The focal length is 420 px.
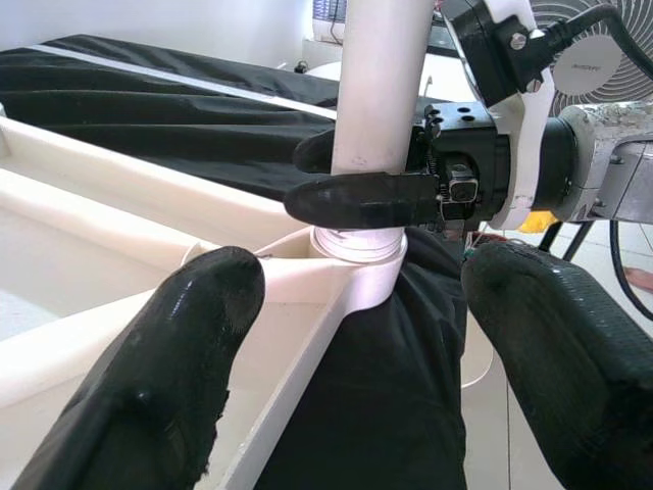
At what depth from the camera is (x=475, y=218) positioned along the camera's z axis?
0.184m

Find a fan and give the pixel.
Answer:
(602, 42)

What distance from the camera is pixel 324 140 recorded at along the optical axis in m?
0.226

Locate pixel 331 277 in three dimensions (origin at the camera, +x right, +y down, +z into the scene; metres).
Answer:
(0.002, 0.015, 0.193)

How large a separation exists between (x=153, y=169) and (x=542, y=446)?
23.2 cm

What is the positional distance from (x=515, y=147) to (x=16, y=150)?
282 mm

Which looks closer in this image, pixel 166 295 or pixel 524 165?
pixel 166 295

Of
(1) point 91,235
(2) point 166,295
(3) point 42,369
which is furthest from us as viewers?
(1) point 91,235

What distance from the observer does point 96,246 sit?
198 millimetres

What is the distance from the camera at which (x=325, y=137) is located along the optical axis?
0.226m

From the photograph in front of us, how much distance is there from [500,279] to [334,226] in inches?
4.05

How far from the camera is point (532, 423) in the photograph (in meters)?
0.074

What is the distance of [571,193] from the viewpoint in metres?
0.185

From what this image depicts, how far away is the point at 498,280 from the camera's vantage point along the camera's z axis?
85mm

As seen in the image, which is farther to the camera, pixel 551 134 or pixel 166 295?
pixel 551 134

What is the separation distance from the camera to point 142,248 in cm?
19.7

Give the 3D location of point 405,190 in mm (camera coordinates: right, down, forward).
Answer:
(33, -23, 173)

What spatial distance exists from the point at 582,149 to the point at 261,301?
0.522ft
